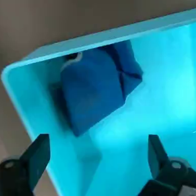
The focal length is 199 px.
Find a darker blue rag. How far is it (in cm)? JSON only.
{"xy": [97, 83], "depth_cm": 27.3}
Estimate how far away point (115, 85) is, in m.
0.289
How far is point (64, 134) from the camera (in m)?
0.305
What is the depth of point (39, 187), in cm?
37.5
